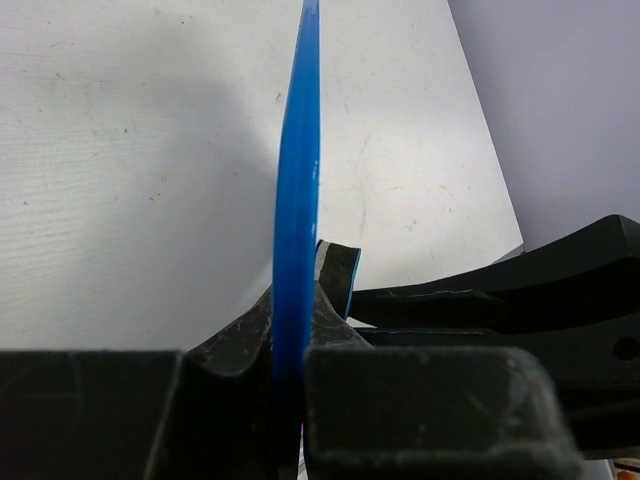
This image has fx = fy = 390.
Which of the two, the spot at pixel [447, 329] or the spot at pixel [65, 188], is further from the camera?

The spot at pixel [65, 188]

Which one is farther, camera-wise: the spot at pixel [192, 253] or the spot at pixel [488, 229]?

The spot at pixel [488, 229]

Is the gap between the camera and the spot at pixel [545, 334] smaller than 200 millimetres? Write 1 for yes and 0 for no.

1

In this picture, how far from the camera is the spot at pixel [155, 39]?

326 millimetres

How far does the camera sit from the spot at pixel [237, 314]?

328 millimetres

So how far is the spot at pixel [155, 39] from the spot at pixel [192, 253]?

183 millimetres

